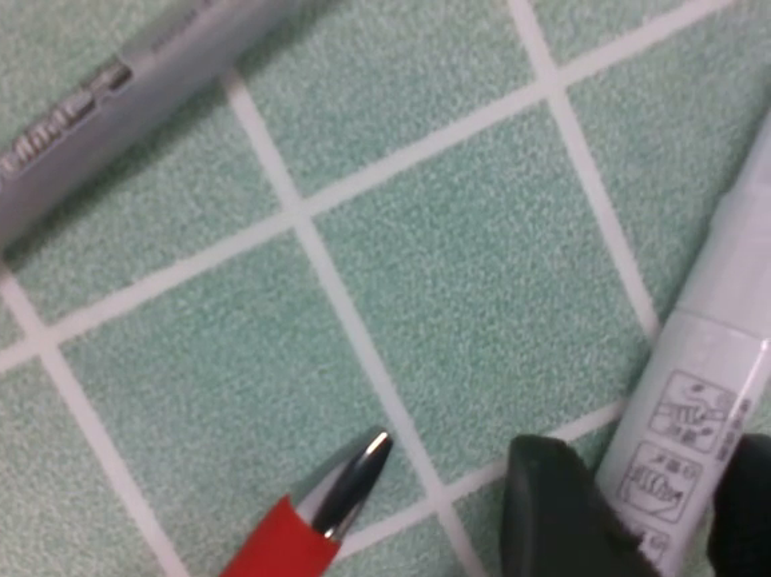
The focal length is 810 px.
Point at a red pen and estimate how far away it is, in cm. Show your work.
Location: (277, 561)
Edge pixels: (260, 523), (322, 573)
Apparent span = √((322 − 260)² + (573 − 523)²) = 80 px
Real span ≈ 1.1 cm
Distance from the camera = focal length × real span / apparent span = 810 × 1.1 / 80 = 11.1 cm
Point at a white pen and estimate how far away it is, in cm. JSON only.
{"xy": [698, 388], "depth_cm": 10.9}
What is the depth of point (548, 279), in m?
0.114
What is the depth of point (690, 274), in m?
0.115
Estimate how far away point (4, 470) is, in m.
0.112
